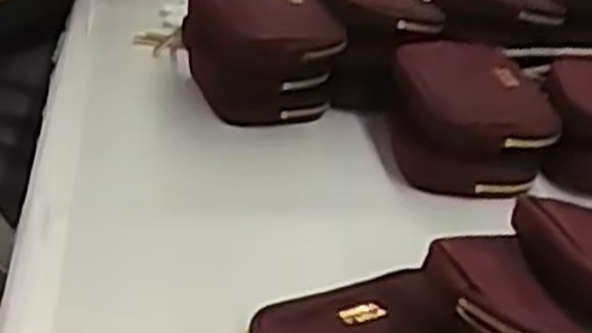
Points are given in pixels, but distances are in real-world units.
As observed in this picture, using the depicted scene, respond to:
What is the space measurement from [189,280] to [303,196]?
0.311 ft

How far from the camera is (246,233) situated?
0.56 metres

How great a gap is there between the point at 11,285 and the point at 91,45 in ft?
1.13

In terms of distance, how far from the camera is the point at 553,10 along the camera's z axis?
714 millimetres

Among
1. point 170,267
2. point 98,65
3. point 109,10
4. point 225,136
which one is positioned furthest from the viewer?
point 109,10

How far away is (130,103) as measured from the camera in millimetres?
733

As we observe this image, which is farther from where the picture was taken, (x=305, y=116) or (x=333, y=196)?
(x=305, y=116)

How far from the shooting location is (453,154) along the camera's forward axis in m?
0.61

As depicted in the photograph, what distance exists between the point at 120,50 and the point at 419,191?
30.9 centimetres

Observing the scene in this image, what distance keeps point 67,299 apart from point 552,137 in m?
0.32

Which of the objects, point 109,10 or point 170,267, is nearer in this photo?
point 170,267

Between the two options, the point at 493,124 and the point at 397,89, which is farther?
the point at 397,89

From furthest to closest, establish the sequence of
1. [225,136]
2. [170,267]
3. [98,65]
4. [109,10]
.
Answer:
[109,10] → [98,65] → [225,136] → [170,267]

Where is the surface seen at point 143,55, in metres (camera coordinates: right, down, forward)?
(-0.128, -0.093, 0.784)

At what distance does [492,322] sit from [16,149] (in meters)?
0.65

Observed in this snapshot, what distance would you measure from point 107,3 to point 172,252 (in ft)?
1.32

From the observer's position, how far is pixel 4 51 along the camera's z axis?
88.4cm

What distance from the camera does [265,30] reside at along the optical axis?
2.056 ft

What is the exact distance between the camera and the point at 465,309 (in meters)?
0.41

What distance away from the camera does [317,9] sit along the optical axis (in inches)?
26.87

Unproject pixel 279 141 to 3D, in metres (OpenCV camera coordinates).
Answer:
(-0.013, -0.018, 0.672)

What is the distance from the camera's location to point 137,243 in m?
0.54

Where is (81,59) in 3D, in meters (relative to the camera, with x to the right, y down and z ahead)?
(-0.178, -0.089, 0.775)
